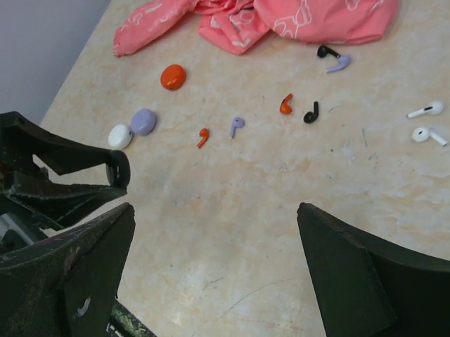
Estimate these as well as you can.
In this image, the black earbud near (310, 117) sits on the gripper's right.
Projected onto the approach axis, the distance from the fingertips to the black earbud near (310, 117) comes to 7.9 inches.
